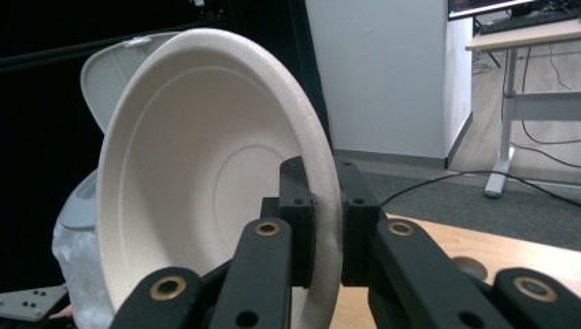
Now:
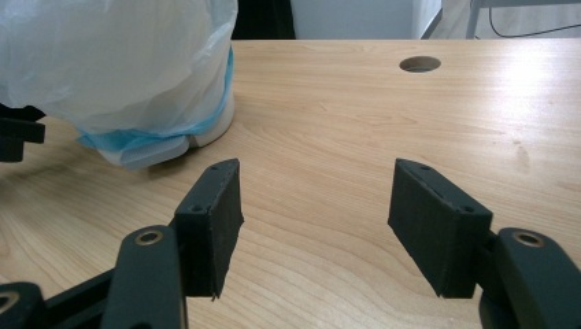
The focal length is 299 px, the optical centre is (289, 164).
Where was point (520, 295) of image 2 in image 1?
on the gripper
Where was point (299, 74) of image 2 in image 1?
hidden
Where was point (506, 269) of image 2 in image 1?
on the gripper
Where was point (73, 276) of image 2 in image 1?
out of view
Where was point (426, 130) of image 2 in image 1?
out of view
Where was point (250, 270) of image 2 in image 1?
out of view
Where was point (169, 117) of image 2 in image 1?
out of view
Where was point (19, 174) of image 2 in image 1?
out of view
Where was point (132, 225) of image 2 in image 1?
out of view
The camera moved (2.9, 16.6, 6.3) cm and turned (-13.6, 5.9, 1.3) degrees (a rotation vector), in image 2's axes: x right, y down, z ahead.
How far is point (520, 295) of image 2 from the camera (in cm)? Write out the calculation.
Match in image 1: it moves with the camera, so can't triangulate
Depth by eye ≈ 5.4 cm
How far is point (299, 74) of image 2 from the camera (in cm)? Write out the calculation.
Match in image 1: hidden, so can't triangulate
Depth by eye ≈ 42.8 cm
